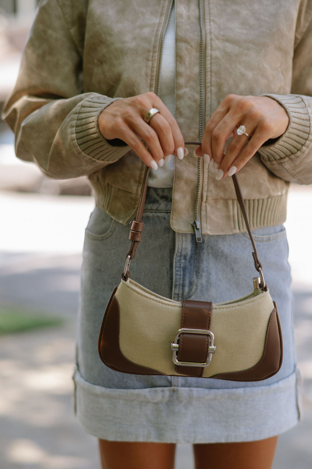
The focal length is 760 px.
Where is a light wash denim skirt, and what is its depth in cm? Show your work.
Location: (180, 281)
Edges: (152, 187), (200, 442)
Size in the image = √((200 - 152)² + (442 - 187)²) = 259 px
Actual size ≈ 42.1 cm
Distance from the camera = focal length × actual size / size in the image = 760 × 42.1 / 259 = 123.5 cm
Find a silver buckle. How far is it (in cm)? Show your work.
Location: (193, 331)
Edges: (172, 353), (214, 339)
Size in the image = √((214 - 172)² + (353 - 339)²) = 44 px
Actual size ≈ 6.3 cm
Distance from the camera = focal length × actual size / size in the image = 760 × 6.3 / 44 = 108.8 cm
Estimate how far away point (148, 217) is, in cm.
122.3
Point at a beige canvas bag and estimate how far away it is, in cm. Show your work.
Location: (190, 326)
Edges: (105, 314), (282, 341)
Size in the image = √((282 - 105)² + (341 - 314)²) = 179 px
Actual size ≈ 26.3 cm
Distance from the camera = focal length × actual size / size in the image = 760 × 26.3 / 179 = 111.7 cm
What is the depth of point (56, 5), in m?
1.289
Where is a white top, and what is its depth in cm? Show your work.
Location: (168, 102)
Edges: (161, 186), (174, 6)
Size in the image = √((174 - 161)² + (186 - 6)²) = 180 px
Actual size ≈ 28.9 cm
Distance from the camera = focal length × actual size / size in the image = 760 × 28.9 / 180 = 122.0 cm
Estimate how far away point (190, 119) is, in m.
1.191
